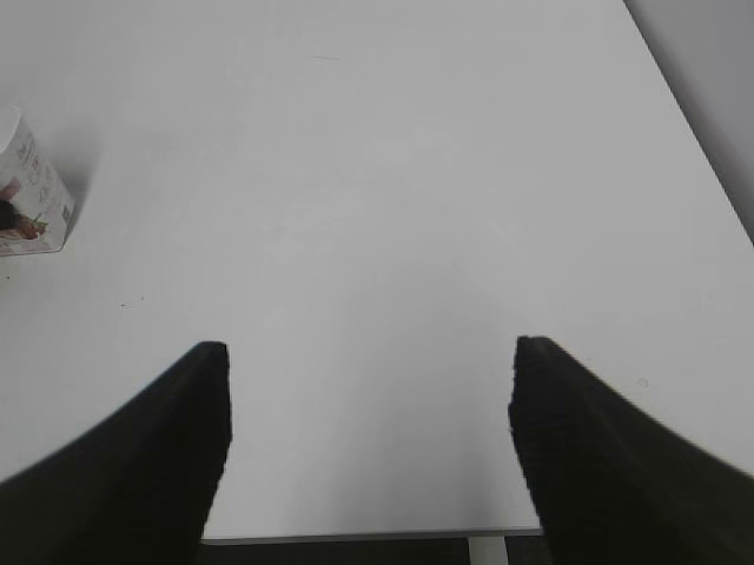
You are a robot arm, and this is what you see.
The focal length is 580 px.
Prompt: How far ahead, along the approach direction, is the bottle at (x=28, y=194) from the gripper fingers?
A. 21.9 inches
B. 11.1 inches
Response: B. 11.1 inches

Prompt: How far left or right of the fingertips is the bottle at (x=28, y=194)?
A. 9.0 inches left
B. 9.0 inches right
Response: A. 9.0 inches left

